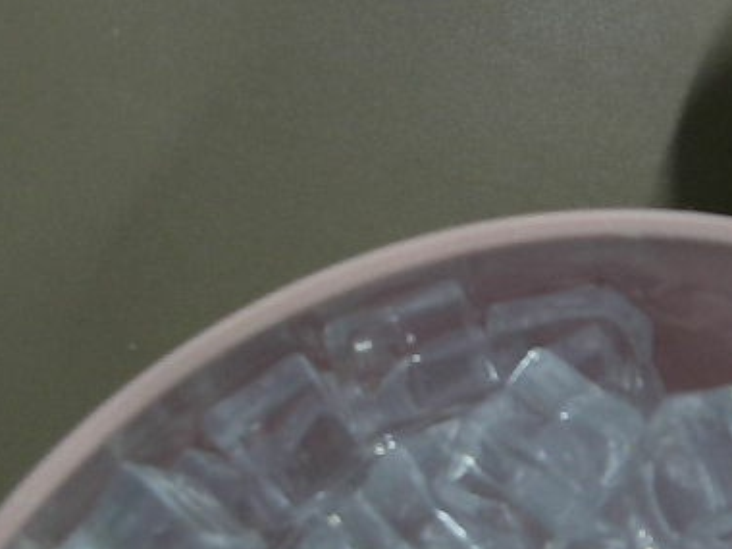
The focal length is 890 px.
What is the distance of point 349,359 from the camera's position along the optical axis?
17.7 centimetres

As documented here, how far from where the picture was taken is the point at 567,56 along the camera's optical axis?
210 mm

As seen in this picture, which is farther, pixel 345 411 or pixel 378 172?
pixel 378 172

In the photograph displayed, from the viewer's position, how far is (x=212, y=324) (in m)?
0.208

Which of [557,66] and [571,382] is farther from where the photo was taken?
[557,66]

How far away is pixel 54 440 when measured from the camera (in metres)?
0.208

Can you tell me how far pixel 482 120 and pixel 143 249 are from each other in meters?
0.084

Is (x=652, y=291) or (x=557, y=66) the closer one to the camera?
(x=652, y=291)

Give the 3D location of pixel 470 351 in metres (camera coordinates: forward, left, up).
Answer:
(0.174, -0.021, -0.015)

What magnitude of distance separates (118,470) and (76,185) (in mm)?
73

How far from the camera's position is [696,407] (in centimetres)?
16.1

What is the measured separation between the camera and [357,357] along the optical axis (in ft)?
0.579

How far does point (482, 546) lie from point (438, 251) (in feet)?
0.191

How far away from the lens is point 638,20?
0.688ft

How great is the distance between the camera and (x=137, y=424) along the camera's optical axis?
0.584 feet

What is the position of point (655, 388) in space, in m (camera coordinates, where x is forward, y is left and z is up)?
(0.173, -0.058, -0.023)

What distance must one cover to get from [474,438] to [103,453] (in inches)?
2.74
